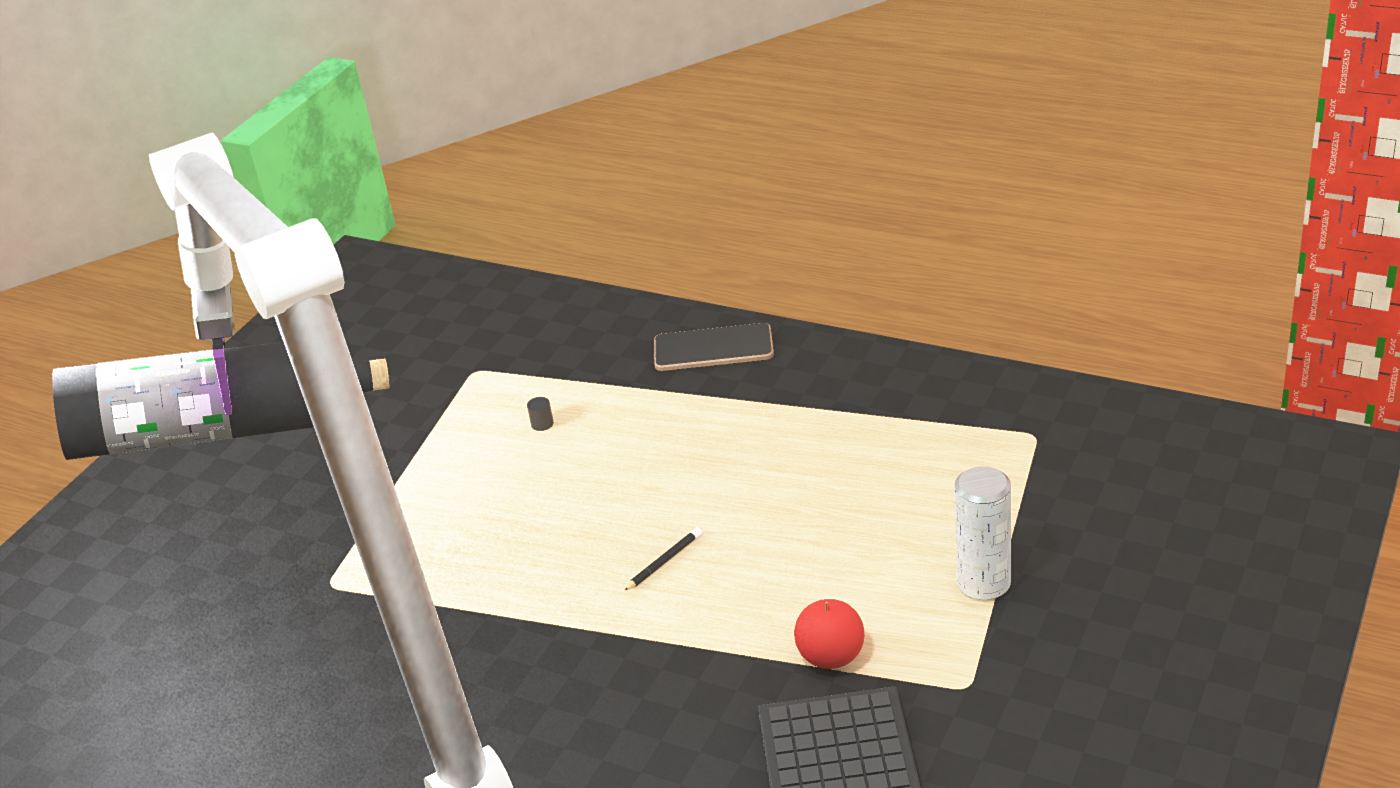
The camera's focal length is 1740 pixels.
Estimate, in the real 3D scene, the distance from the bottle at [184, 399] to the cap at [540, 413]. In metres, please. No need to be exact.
Approximately 0.5 meters
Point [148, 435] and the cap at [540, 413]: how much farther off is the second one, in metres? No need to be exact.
Approximately 0.3 meters
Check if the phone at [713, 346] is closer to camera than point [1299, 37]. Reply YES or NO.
YES
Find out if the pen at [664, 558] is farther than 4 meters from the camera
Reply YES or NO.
NO
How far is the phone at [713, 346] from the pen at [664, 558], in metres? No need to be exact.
Approximately 0.4 meters
